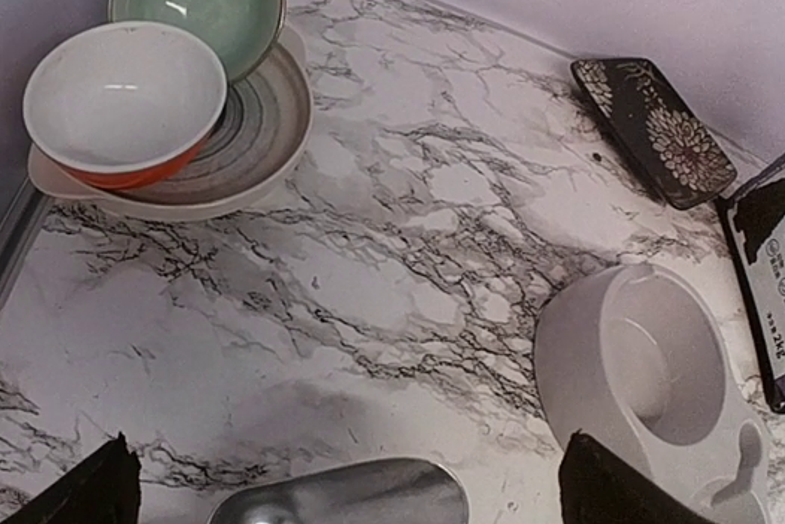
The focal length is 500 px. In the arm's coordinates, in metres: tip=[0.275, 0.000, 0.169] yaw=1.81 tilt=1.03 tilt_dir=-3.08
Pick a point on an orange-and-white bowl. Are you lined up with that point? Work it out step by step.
Orange-and-white bowl: pixel (127, 97)
Where the gripper would land if it went straight down: (273, 488)
Offset right in the picture ≈ -0.104 m
Offset up in the picture ≈ 0.211 m
Picture right, in the arm's axes = (cos(yaw), sin(yaw)) = (cos(1.81), sin(1.81)) = (-0.237, 0.972)
Picture up, in the arm's axes = (-sin(yaw), cos(yaw)) = (-0.972, -0.237)
Move = offset right * picture right + offset up * picture up = -0.104 * (-0.237, 0.972) + 0.211 * (-0.972, -0.237) = (-0.180, -0.151) m
Goal = tip + move = (0.275, 0.000) + (-0.180, -0.151) = (0.095, -0.151) m
Distance to move = sqrt((-0.180)^2 + (-0.151)^2) = 0.235 m
Lined up (within 0.02 m)? 0.235 >= 0.02, so no
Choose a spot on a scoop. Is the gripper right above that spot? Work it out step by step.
Scoop: pixel (342, 512)
Where the gripper would land if it went straight down: (273, 488)
Offset right in the picture ≈ 0.030 m
Offset up in the picture ≈ -0.010 m
Picture right, in the arm's axes = (cos(yaw), sin(yaw)) = (cos(1.81), sin(1.81)) = (-0.237, 0.972)
Picture up, in the arm's axes = (-sin(yaw), cos(yaw)) = (-0.972, -0.237)
Move = offset right * picture right + offset up * picture up = 0.030 * (-0.237, 0.972) + (-0.010) * (-0.972, -0.237) = (0.003, 0.032) m
Goal = tip + move = (0.275, 0.000) + (0.003, 0.032) = (0.278, 0.032) m
Distance to move = sqrt(0.003^2 + 0.032^2) = 0.032 m
Lined up (within 0.02 m)? 0.032 >= 0.02, so no
